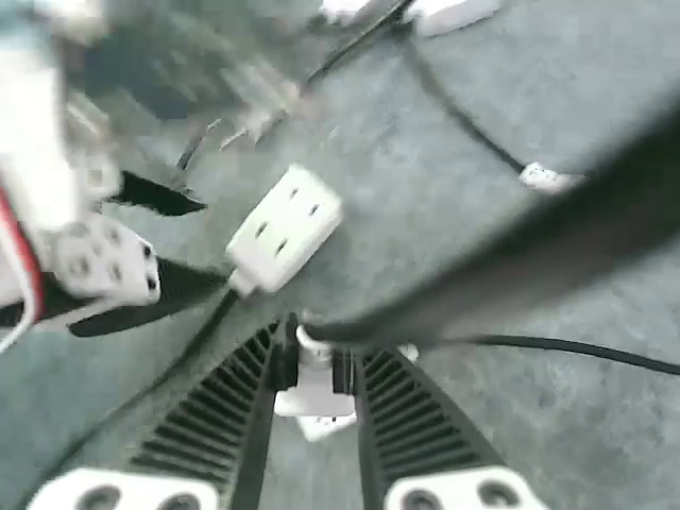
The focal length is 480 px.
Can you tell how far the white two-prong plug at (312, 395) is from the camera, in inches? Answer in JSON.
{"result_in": 5.0}
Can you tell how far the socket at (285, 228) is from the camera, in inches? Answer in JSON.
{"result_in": 8.6}
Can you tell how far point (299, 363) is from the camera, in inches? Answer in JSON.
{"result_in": 4.8}
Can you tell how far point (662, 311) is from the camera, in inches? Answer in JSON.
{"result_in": 9.1}
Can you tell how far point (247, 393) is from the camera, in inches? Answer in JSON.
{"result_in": 4.0}
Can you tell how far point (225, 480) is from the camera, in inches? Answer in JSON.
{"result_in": 3.1}
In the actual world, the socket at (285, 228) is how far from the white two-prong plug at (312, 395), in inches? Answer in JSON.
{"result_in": 4.2}
